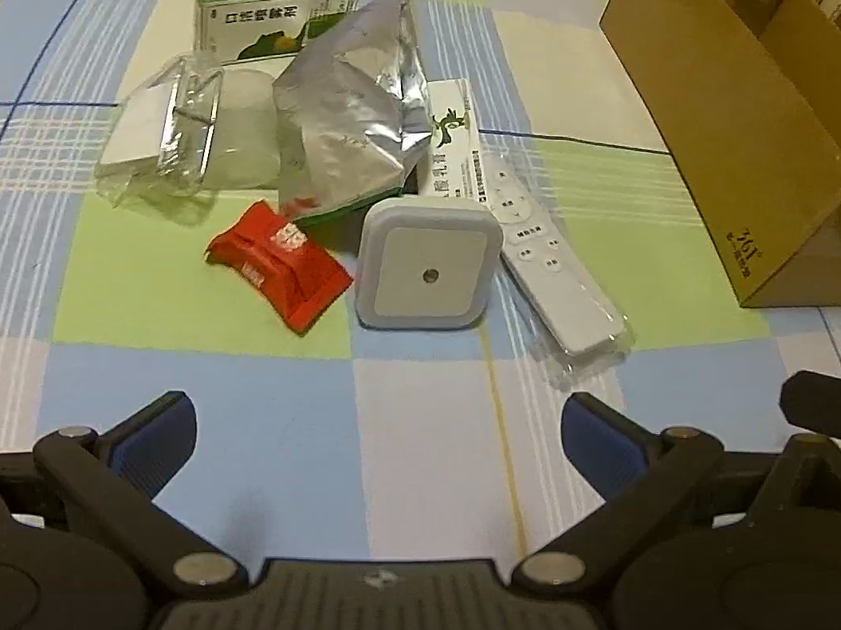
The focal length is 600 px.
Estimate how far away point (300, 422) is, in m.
0.26
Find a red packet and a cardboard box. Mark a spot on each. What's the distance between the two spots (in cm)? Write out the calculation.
Red packet: pixel (297, 276), depth ≈ 29.0 cm
Cardboard box: pixel (815, 183), depth ≈ 28.8 cm
Difference across the image ≈ 30.9 cm
Depth difference = 29.0 - 28.8 = 0.2 cm
Straight-line distance = sqrt(difference across the image^2 + depth difference^2) = sqrt(30.9^2 + 0.2^2) = 30.9 cm
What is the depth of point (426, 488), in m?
0.25
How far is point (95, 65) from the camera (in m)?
0.37
